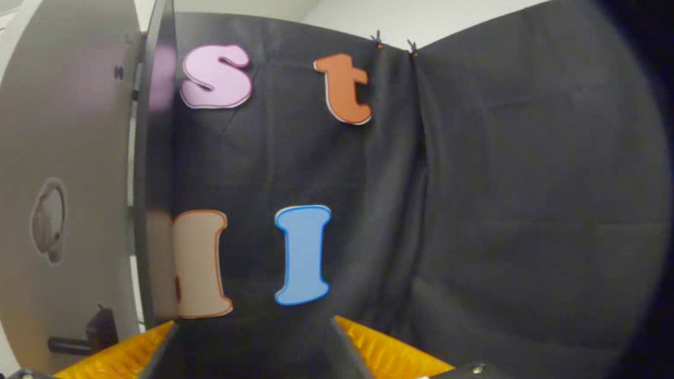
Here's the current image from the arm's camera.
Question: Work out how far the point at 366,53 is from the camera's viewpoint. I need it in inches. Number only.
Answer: 39.3

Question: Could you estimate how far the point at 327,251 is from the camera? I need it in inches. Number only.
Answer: 33.1

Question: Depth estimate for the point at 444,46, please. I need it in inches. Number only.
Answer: 39.1

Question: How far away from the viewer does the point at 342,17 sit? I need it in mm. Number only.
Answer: 1698

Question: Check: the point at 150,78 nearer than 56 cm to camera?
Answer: Yep.

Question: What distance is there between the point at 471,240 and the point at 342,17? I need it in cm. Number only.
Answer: 177.1

